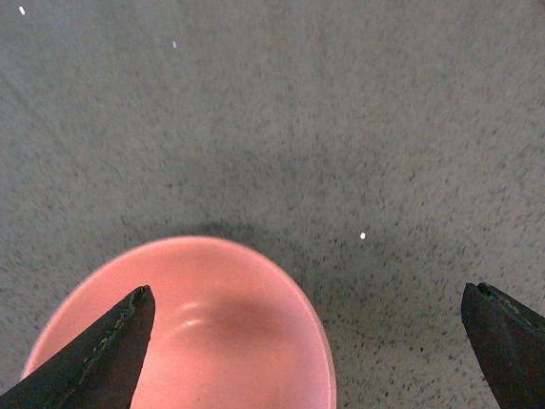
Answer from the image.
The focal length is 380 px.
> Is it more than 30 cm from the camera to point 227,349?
No
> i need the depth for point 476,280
21.6 cm or so.
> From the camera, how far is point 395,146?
The depth is 26.5 cm.
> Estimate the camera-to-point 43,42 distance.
The camera is 36.0 cm from point 43,42.
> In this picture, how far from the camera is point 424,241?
Maybe 23.0 cm.
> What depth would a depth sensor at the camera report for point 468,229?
23.1 cm or so.
